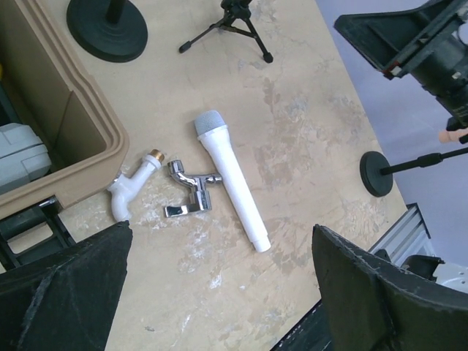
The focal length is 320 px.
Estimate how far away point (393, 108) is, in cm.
76.0
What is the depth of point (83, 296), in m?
0.099
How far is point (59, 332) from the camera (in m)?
0.085
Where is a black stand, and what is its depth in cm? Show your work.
Pixel: (107, 28)
Opposite edges: (70, 31), (147, 31)
Size in the image = 147 - 70 = 77 px
Physical size: about 10.6 cm
Distance = focal length * physical size / size in the image = 320 * 10.6 / 77 = 44.1 cm
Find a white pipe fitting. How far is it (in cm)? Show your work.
Pixel: (125, 188)
Opposite edges: (112, 214), (148, 153)
Size in the image = sqrt((148 - 112)^2 + (214 - 153)^2) = 71 px
Physical size: about 9.2 cm
Distance = focal length * physical size / size in the image = 320 * 9.2 / 71 = 41.5 cm
